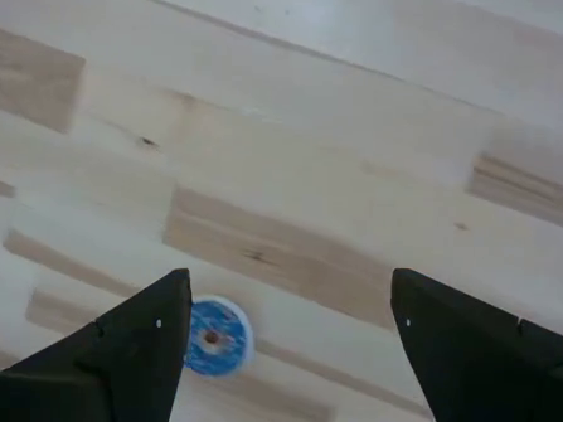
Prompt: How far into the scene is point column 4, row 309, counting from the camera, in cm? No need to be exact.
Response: 26 cm

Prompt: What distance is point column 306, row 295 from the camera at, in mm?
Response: 245 mm

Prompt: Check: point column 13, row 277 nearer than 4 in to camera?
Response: no

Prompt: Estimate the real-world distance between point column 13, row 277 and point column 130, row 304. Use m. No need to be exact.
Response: 0.23 m

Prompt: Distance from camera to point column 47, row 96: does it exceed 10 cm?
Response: yes

